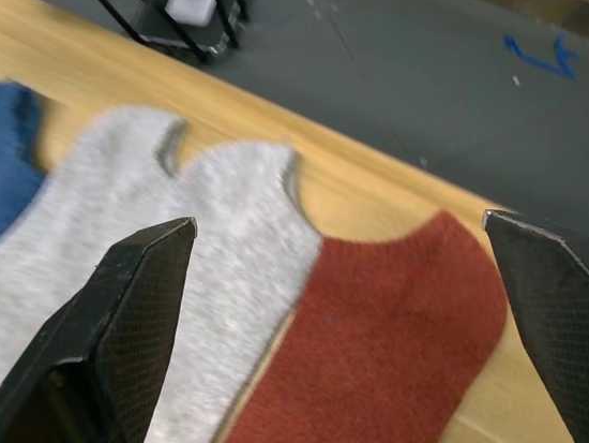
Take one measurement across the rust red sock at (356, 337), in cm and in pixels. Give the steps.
Physical size ≈ 8.5 cm
Endpoints: (297, 308), (465, 390)
Apparent size = √((465 - 297)² + (390 - 308)²) = 187 px
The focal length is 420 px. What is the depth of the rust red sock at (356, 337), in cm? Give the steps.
Distance from the camera = focal length · physical size / apparent size = 420 · 8.5 / 187 = 19.1 cm
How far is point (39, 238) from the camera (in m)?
0.219
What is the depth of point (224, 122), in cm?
24.2
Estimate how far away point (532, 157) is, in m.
0.846
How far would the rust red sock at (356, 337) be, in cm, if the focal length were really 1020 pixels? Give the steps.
Distance from the camera = focal length · physical size / apparent size = 1020 · 8.5 / 187 = 46.4 cm
